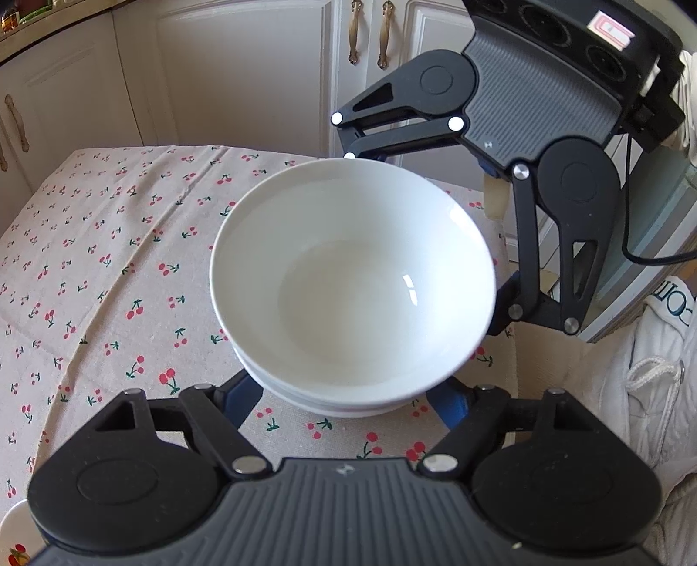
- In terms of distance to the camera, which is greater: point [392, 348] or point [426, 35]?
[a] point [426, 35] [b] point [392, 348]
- [a]
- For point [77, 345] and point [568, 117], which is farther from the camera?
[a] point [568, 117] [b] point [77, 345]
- [b]
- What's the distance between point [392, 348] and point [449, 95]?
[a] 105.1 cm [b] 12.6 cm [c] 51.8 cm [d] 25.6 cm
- [b]
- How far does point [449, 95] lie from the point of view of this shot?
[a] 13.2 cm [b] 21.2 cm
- [a]
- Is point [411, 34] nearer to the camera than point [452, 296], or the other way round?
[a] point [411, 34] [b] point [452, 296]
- [b]
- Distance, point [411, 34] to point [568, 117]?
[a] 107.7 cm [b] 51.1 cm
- [b]
